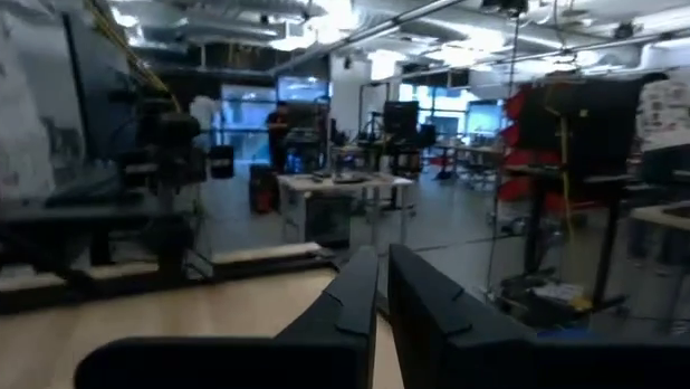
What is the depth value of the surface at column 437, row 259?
328 centimeters.
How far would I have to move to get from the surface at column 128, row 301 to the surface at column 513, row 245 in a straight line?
367 centimeters.
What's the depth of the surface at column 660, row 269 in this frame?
235 centimeters.
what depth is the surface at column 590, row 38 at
535 centimeters.
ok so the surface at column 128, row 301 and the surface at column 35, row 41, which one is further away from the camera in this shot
The surface at column 35, row 41.
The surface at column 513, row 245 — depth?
368 centimeters.
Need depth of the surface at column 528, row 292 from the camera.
241 centimeters.
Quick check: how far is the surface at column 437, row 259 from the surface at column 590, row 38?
454 centimeters.
